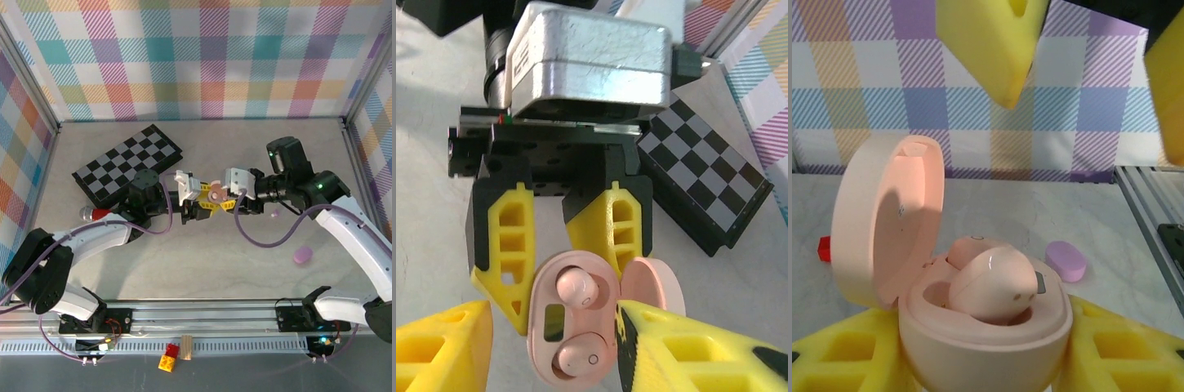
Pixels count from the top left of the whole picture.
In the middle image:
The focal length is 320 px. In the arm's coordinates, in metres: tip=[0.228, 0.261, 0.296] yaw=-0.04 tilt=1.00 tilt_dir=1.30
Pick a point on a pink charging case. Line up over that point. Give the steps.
Pink charging case: pixel (573, 327)
Going straight down, the gripper lands at: (514, 335)
Gap right in the picture ≈ 0.022 m
Gap up in the picture ≈ 0.003 m
Picture right, in the arm's axes = (cos(yaw), sin(yaw)) = (cos(-0.04), sin(-0.04)) = (0.999, -0.040)
Picture up, in the arm's axes = (-sin(yaw), cos(yaw)) = (0.040, 0.999)
Move = gap right · picture right + gap up · picture up = 0.022 · (0.999, -0.040) + 0.003 · (0.040, 0.999) = (0.022, 0.002) m
Goal = tip + move = (0.228, 0.261) + (0.022, 0.002) = (0.250, 0.263) m
Distance to move = √(0.022² + 0.002²) = 0.022 m
Lined up before moving (within 0.02 m)? 0.022 ≥ 0.02, so no
